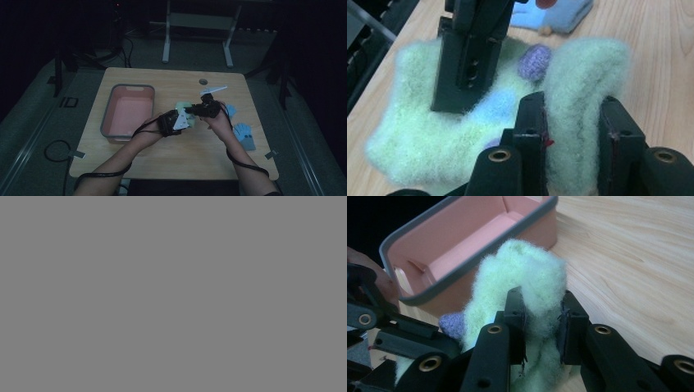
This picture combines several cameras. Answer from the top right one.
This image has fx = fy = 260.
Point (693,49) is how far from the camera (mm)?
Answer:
229 mm
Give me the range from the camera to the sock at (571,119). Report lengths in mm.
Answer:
80 mm
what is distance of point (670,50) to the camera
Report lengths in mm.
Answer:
239 mm
